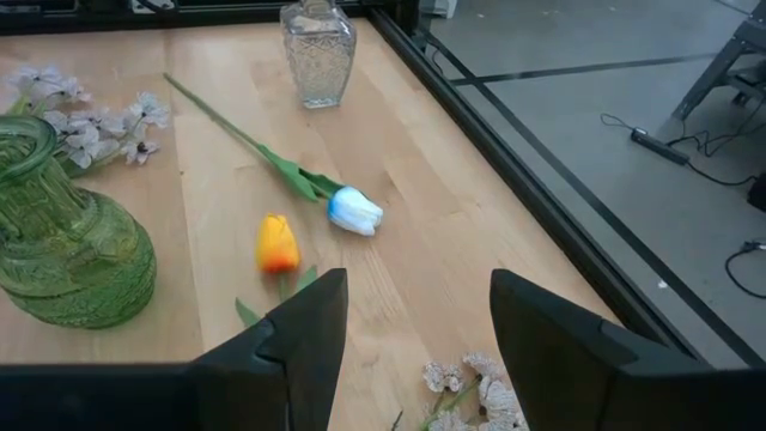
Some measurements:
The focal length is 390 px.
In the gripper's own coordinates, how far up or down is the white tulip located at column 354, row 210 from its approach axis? down: 5.0 centimeters
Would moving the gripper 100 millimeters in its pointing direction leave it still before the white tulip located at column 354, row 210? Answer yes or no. yes
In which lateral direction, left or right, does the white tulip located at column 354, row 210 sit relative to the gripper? left
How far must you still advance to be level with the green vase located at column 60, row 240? 8.5 centimeters
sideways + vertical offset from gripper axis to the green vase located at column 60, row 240 left: 17.9 centimeters, then down: 2.5 centimeters
